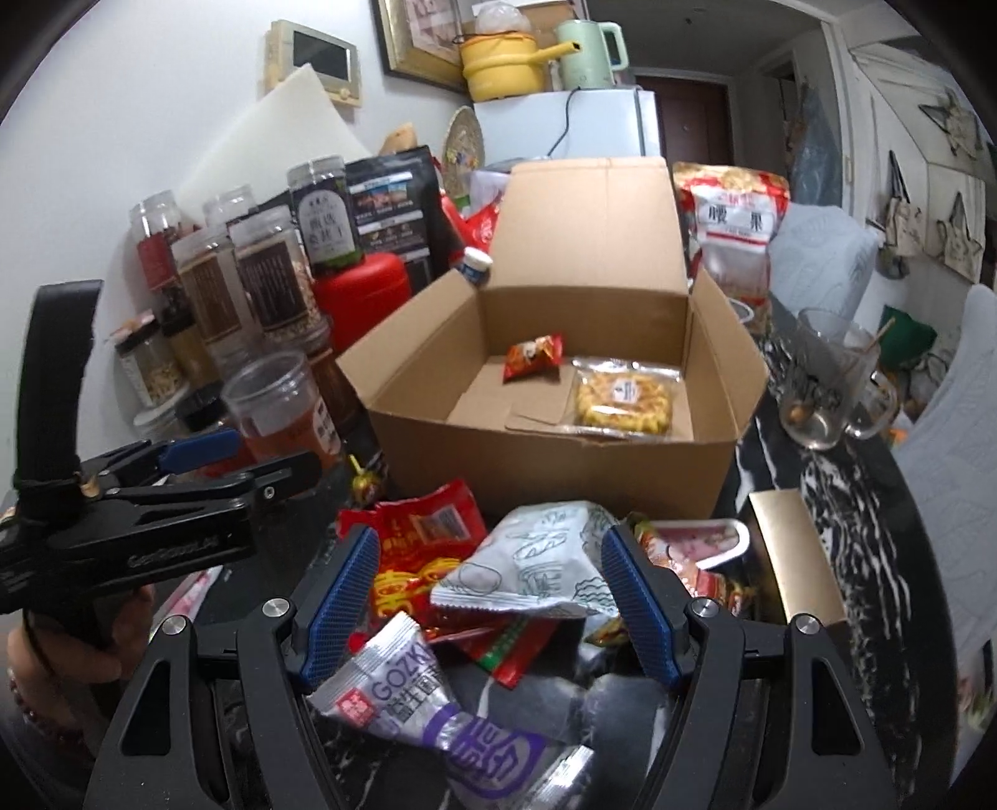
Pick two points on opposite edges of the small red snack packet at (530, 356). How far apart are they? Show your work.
Real span: about 6.5 cm
Edges: (504, 364), (563, 348)
Apparent span = sqrt((563 - 504)^2 + (364 - 348)^2) = 61 px
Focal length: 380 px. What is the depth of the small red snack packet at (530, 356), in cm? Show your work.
Depth = focal length * real span / apparent span = 380 * 6.5 / 61 = 40.5 cm
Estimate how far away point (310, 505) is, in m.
0.307
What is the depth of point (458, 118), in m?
0.544
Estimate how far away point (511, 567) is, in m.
0.169
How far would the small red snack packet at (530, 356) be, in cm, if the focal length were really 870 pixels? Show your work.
Depth = focal length * real span / apparent span = 870 * 6.5 / 61 = 92.7 cm
